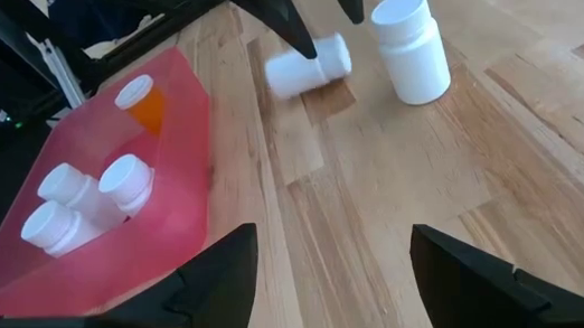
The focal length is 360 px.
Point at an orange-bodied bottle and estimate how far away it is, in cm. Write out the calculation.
Location: (140, 97)
Edges: (135, 118), (158, 89)
Apparent size = √((158 − 135)² + (118 − 89)²) = 37 px
Physical size ≈ 3.9 cm
Distance = focal length × physical size / apparent size = 360 × 3.9 / 37 = 37.9 cm
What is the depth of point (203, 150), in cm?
35.3
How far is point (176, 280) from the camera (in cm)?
7.1
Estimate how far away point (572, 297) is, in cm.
6.3
